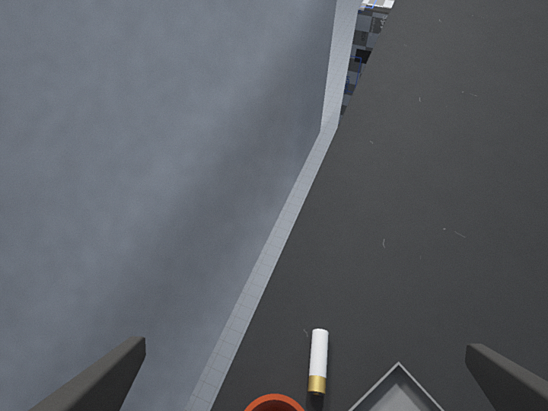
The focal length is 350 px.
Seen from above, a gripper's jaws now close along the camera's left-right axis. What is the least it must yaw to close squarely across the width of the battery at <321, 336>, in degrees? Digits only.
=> 9
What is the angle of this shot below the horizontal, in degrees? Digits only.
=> 52
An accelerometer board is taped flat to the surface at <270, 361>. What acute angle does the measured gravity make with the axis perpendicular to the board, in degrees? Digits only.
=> 0
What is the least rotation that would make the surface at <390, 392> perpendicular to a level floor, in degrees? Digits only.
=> 90
